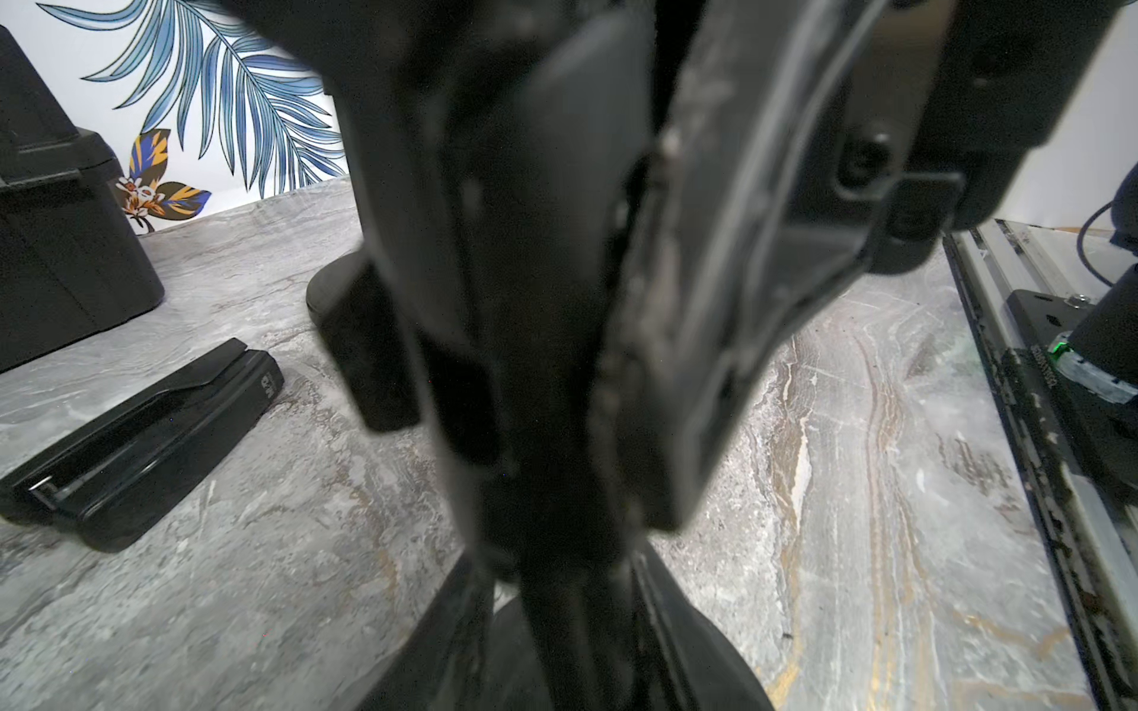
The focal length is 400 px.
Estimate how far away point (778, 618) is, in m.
0.153
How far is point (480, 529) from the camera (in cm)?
5.4
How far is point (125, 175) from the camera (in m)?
0.415
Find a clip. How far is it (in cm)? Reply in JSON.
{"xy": [143, 442], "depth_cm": 17.7}
